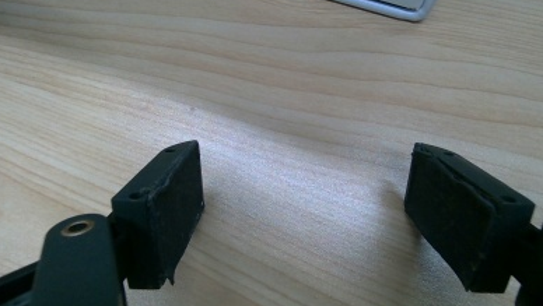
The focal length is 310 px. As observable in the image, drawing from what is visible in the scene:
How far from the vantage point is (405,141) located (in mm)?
117

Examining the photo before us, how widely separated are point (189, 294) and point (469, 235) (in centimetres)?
7.9

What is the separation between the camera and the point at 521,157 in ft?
0.37

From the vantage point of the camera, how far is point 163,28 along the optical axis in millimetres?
148

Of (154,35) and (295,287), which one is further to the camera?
(154,35)

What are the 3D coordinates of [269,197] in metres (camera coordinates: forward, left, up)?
(0.108, 0.001, -0.016)

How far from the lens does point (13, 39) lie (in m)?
0.15

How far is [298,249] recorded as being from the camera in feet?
0.33

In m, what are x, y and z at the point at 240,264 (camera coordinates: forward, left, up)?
(0.098, 0.010, -0.036)

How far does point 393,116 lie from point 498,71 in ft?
0.19

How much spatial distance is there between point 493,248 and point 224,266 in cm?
7.3

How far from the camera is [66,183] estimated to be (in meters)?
0.11

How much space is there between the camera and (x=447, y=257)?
0.241 feet

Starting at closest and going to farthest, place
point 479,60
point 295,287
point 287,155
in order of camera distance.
1. point 295,287
2. point 287,155
3. point 479,60

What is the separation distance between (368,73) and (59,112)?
0.431 ft

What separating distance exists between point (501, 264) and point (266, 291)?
0.204 feet

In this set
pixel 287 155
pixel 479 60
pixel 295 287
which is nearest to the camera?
pixel 295 287

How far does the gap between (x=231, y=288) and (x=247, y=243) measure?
1.4cm

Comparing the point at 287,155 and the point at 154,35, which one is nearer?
the point at 287,155

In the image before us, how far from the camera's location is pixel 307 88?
0.425 ft

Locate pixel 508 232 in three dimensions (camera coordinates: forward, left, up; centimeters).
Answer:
(5.9, -4.8, -1.6)

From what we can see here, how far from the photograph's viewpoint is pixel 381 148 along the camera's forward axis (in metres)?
0.12

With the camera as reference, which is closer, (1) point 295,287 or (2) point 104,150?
(1) point 295,287
